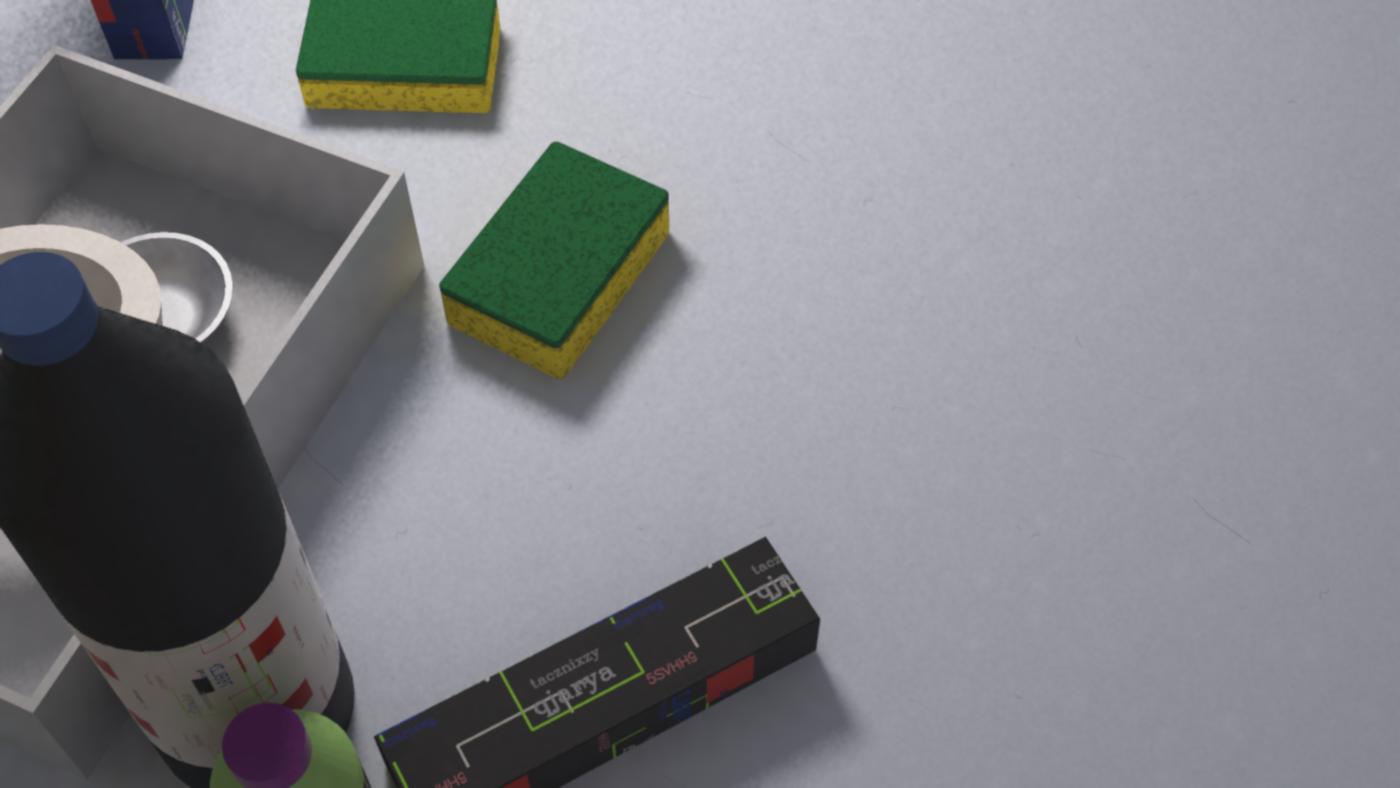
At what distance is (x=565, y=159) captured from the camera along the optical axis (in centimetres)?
90.4

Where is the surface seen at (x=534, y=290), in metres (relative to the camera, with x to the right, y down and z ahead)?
(-0.080, -0.050, 0.860)

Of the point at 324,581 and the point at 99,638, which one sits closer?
the point at 99,638

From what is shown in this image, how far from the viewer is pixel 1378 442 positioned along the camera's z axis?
2.806 feet

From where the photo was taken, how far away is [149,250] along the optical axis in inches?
35.05

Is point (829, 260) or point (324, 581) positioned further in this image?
point (829, 260)

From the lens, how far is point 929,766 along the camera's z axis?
0.768 meters

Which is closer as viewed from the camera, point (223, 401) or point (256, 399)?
point (223, 401)

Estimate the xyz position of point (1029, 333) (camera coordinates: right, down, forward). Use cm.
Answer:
(16.5, -3.0, 88.9)

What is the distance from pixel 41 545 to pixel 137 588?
0.037 metres

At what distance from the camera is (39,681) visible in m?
0.785

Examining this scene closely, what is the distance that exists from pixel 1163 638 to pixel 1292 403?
14.8 centimetres

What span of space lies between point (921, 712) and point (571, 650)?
0.157 metres

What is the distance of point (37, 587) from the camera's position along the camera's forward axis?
2.655 feet

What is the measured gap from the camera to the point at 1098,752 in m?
0.771

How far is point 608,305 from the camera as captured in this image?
0.883 m

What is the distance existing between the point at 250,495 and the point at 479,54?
40.8 centimetres

